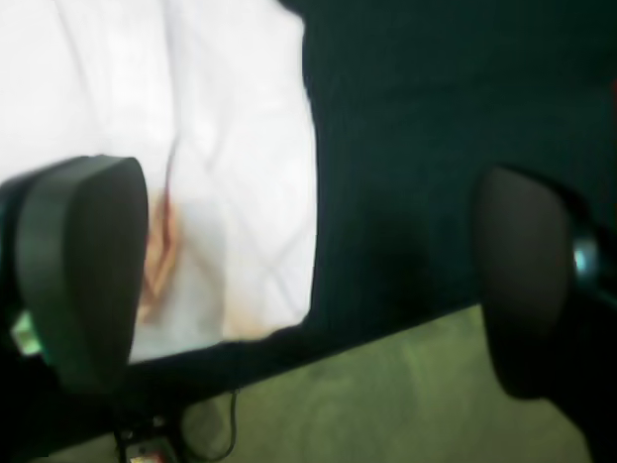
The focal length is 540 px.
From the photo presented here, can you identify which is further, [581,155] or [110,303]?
[581,155]

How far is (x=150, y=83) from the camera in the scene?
0.171 metres

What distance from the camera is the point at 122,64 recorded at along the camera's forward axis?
6.70 inches

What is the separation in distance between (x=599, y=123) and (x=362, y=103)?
0.085 m

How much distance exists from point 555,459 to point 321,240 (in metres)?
1.088

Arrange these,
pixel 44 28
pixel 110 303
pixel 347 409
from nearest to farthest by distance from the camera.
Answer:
pixel 110 303 → pixel 44 28 → pixel 347 409

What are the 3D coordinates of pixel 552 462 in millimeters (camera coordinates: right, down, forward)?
(479, 454, 1058)

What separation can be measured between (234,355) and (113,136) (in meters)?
0.084

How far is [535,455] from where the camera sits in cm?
105.1

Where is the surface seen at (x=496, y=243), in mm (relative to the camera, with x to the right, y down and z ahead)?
(32, 2, 91)

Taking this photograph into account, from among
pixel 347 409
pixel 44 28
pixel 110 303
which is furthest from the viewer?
pixel 347 409

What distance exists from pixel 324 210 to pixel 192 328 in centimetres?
5.9

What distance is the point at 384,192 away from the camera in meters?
0.188

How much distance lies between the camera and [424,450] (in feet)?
3.385

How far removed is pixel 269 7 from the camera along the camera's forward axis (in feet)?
0.568

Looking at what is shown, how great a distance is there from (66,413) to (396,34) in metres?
0.172

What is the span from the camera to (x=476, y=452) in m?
1.041

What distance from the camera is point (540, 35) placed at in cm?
18.5

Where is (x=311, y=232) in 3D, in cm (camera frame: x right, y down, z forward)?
(0.1, 0.0, 18.0)

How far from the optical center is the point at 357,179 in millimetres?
186

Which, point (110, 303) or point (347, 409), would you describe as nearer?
point (110, 303)

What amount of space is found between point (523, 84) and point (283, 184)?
89 millimetres
